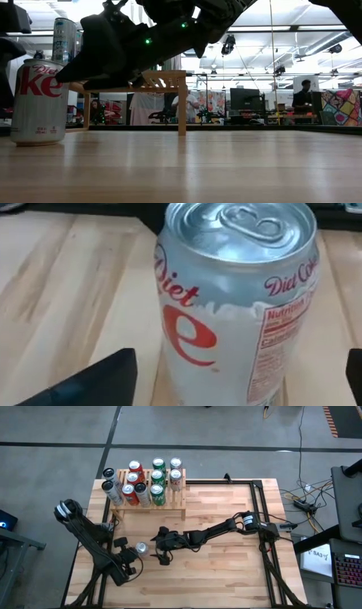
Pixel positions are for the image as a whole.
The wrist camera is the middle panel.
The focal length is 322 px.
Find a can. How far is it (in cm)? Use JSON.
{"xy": [237, 313], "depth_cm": 11.1}
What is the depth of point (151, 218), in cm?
16.0
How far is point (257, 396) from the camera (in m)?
0.157
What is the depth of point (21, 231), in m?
0.314
